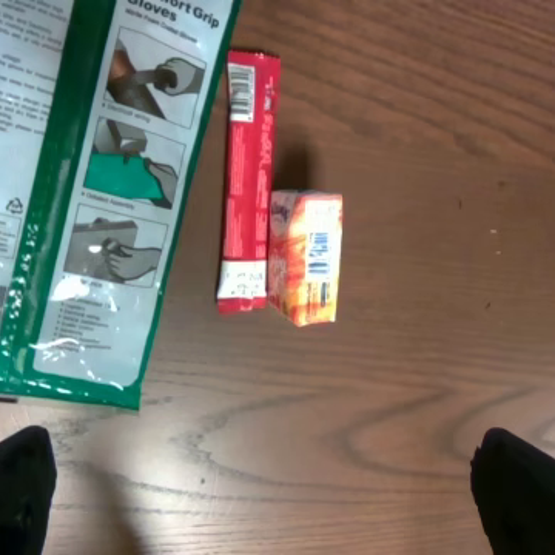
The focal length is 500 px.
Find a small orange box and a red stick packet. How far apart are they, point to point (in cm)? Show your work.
Small orange box: at (306, 210), depth ≈ 27.2 cm
Red stick packet: at (253, 67), depth ≈ 29.3 cm
Gap in the image plane ≈ 9.2 cm
Depth gap = 29.3 - 27.2 = 2.1 cm
Straight-line distance = sqrt(gap in the image plane^2 + depth gap^2) = sqrt(9.2^2 + 2.1^2) = 9.4 cm
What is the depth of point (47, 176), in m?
0.263
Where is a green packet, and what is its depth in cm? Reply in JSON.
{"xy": [76, 94], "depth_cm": 26.0}
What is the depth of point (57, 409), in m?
0.307
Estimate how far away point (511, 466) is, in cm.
8.2
